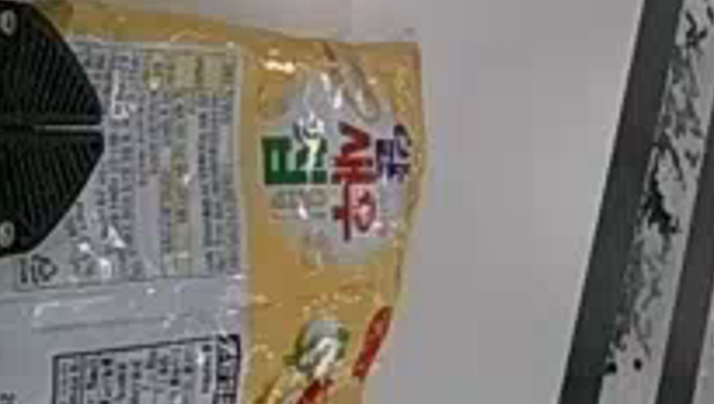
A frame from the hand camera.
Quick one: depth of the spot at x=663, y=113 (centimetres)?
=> about 241.9 cm
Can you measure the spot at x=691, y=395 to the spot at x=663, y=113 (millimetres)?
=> about 1048 mm
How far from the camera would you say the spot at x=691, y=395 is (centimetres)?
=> about 278.0 cm
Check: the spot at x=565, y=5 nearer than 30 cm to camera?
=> no
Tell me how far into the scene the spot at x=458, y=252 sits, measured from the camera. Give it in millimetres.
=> about 453 mm
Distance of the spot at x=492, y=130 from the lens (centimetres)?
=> about 46.7 cm
